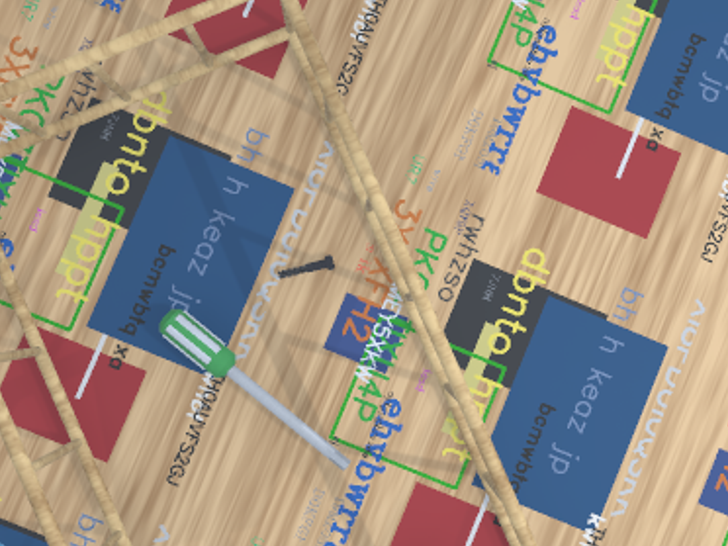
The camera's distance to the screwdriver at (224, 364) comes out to 56.5 cm.
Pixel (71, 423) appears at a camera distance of 57.1 cm.
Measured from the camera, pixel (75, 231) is 58.1 cm away.
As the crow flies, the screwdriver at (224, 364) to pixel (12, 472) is 12.1 cm.
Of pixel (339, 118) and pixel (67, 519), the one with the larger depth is pixel (67, 519).
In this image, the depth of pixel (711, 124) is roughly 58.8 cm.
